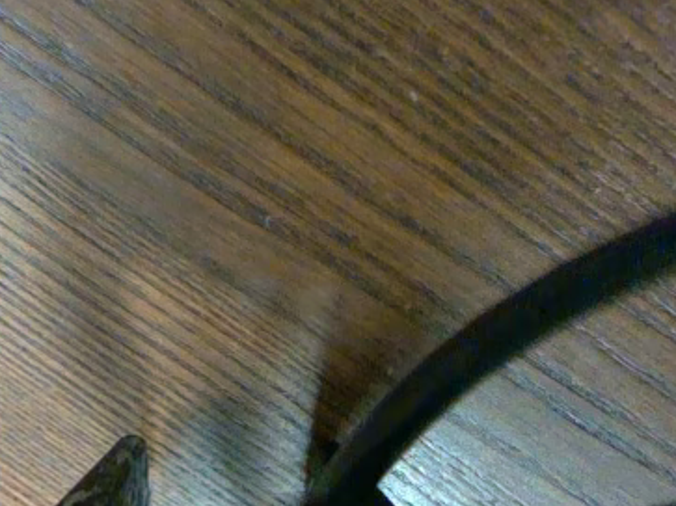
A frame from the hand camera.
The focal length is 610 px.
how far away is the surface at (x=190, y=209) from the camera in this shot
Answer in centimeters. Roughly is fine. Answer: 8 centimeters
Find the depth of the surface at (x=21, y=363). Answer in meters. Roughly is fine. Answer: 0.09 meters
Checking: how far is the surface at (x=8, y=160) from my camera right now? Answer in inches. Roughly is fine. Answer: 3 inches
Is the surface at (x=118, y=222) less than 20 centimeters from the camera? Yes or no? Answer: Yes
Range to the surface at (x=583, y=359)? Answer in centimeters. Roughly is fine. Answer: 9 centimeters
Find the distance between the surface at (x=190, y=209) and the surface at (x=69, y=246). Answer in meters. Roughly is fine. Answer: 0.02 meters
